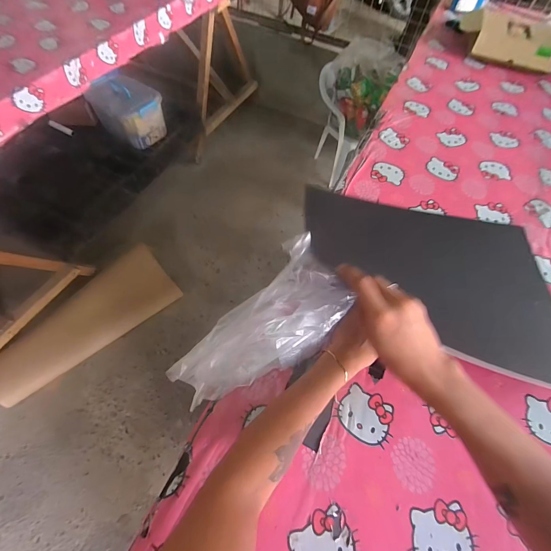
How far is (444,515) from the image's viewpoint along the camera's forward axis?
408mm

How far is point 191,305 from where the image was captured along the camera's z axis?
150.8 cm

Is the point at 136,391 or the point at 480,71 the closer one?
the point at 480,71

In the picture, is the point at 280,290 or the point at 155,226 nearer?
the point at 280,290

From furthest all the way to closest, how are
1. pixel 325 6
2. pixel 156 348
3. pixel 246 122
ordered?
1. pixel 246 122
2. pixel 325 6
3. pixel 156 348

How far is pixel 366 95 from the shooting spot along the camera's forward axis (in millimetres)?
1496

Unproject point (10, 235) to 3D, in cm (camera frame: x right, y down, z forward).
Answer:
(-118.6, -17.9, 131.8)

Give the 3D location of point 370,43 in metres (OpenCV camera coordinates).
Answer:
(0.479, -1.167, 1.485)

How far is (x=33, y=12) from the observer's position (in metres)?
1.089

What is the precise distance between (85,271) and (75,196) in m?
0.360

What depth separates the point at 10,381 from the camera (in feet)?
4.036

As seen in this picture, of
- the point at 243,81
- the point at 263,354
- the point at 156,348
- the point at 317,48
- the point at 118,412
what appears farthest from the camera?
the point at 243,81

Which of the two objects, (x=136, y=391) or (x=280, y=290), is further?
(x=136, y=391)

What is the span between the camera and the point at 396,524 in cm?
39.6

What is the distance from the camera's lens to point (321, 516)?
395 millimetres

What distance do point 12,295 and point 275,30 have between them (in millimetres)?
2262

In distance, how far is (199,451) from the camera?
41.6cm

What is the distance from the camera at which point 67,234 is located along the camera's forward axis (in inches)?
53.48

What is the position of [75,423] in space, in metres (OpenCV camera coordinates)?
(-0.817, 0.602, 1.203)

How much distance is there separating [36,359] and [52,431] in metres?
0.319

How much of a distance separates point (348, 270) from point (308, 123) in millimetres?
2256

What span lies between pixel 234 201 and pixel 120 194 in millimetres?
681

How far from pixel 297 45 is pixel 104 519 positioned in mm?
2714
